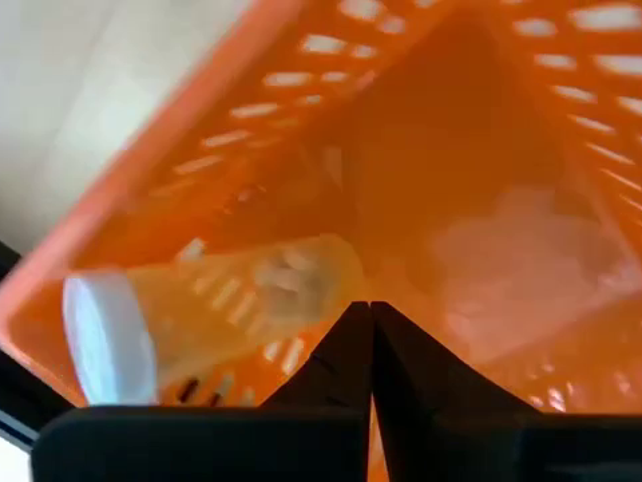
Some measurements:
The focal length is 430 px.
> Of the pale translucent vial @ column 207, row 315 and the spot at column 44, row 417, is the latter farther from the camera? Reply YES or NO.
YES
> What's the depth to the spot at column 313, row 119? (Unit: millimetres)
106 mm
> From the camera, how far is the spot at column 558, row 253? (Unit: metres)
0.116 m
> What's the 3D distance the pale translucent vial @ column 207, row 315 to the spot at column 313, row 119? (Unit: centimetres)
5.2 cm
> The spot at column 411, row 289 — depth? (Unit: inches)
4.9 in
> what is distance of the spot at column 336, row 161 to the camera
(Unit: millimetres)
111 mm
